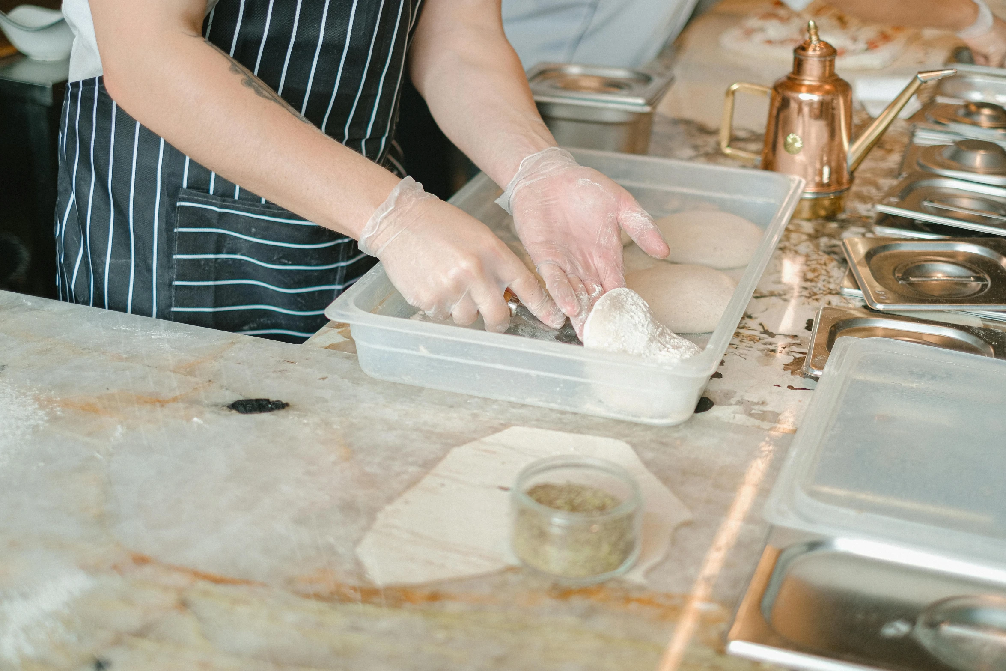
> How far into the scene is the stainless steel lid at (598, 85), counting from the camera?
About 172.1 cm.
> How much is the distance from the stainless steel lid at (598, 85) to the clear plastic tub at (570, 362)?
About 74.1 cm.
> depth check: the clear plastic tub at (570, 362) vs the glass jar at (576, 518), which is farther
The clear plastic tub.
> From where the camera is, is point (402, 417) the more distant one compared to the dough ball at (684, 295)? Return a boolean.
False
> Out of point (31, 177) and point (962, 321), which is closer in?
Point (962, 321).
